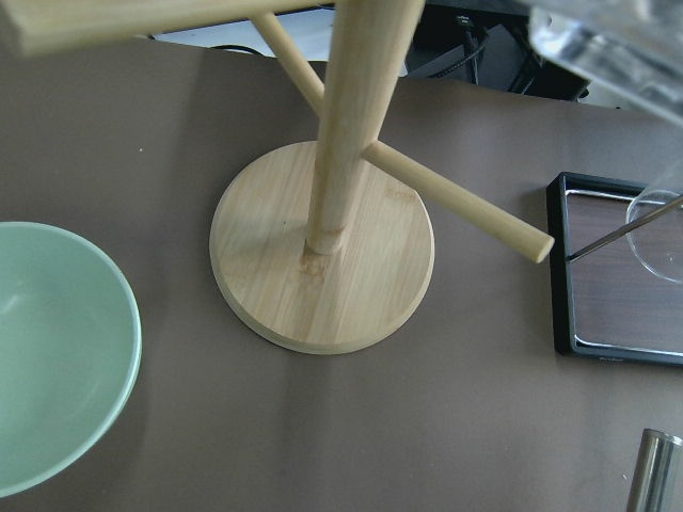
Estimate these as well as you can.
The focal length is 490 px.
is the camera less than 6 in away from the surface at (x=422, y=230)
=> no
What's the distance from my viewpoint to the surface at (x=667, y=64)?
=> 6.0 in
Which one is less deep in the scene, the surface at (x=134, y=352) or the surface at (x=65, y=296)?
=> the surface at (x=134, y=352)
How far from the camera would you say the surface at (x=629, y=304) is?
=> 13.4 in
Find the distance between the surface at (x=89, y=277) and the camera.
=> 10.6 in
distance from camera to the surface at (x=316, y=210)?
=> 10.5 in
